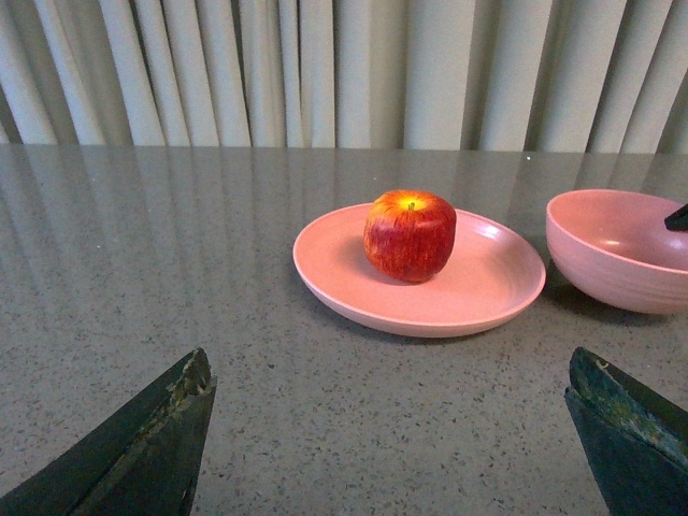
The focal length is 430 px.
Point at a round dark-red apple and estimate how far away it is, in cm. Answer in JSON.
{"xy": [410, 235], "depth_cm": 30.6}
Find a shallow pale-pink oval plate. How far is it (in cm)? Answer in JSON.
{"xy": [473, 295], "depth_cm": 33.2}
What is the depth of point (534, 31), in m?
0.62
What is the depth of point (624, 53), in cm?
65.0
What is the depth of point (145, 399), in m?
0.08
